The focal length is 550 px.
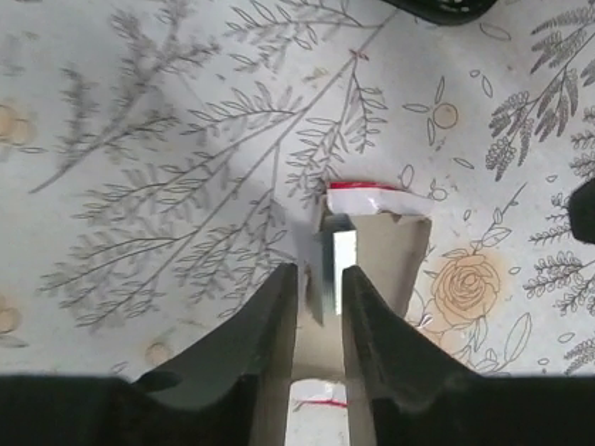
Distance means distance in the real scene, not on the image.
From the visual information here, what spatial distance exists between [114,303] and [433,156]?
123 mm

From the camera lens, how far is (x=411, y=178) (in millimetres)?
198

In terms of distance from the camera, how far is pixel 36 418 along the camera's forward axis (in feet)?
0.111

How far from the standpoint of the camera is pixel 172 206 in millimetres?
191

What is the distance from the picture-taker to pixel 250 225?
0.195 meters

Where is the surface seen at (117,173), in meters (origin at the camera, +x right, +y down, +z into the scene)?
(-0.060, -0.016, 0.187)

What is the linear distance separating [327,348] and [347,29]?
0.114m

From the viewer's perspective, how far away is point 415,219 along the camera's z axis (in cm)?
20.0

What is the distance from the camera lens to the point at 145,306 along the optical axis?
0.195 meters

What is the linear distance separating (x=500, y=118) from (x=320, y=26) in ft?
0.242

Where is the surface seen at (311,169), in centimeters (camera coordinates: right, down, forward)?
(0.5, -1.9, 19.4)

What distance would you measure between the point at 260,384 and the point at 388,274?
13.5cm

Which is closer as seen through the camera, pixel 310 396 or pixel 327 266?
pixel 327 266

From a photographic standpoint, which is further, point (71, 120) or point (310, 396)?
point (310, 396)

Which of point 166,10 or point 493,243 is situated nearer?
point 166,10

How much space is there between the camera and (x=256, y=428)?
0.213 ft

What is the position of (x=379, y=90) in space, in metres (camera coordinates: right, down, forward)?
(0.029, -0.047, 0.192)

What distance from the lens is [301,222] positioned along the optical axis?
0.196 metres

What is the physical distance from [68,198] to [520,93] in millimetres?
163

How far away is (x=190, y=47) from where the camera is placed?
183 millimetres

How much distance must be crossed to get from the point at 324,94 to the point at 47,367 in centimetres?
13.4
